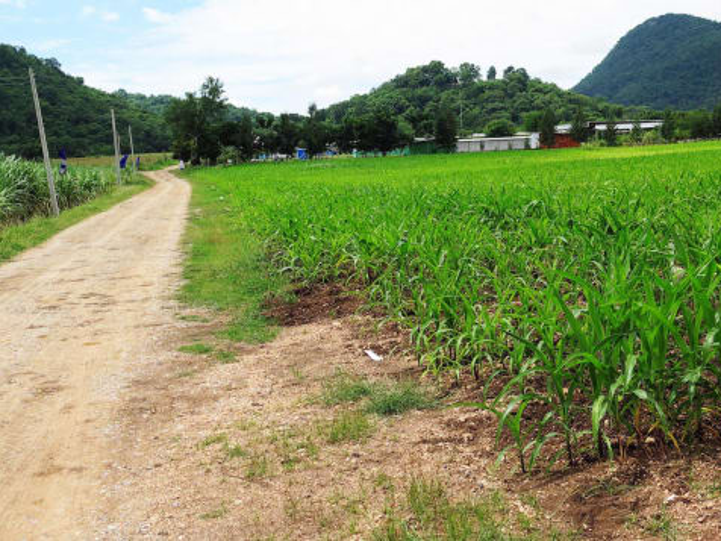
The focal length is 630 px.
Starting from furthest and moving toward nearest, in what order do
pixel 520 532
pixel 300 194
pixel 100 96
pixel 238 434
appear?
pixel 100 96 → pixel 300 194 → pixel 238 434 → pixel 520 532

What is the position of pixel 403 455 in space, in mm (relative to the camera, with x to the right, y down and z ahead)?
(235, 1010, 3468)

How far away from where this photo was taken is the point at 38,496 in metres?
3.19

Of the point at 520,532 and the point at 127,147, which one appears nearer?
the point at 520,532

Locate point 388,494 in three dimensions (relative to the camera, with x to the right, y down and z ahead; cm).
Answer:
(13, 107, 304)

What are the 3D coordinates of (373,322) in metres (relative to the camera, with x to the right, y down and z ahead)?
(0.12, 0.50, 6.15)

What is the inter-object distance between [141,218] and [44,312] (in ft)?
42.6

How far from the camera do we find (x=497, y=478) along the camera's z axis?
123 inches

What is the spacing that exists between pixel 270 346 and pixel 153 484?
263cm

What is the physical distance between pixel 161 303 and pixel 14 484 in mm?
4600

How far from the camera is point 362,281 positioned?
763 centimetres

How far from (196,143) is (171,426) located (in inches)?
3072

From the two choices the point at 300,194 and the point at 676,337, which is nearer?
the point at 676,337

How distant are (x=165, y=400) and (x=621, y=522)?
10.4ft

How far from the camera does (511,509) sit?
280cm

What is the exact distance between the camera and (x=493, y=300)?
589cm

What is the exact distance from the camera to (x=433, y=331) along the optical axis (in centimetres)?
522

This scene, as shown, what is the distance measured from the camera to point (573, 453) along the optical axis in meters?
3.19

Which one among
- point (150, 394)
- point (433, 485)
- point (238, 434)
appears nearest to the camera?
point (433, 485)

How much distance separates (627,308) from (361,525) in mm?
1677

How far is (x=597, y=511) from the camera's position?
2642mm

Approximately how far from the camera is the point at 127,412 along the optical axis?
14.1ft

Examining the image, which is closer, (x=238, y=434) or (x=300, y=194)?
(x=238, y=434)
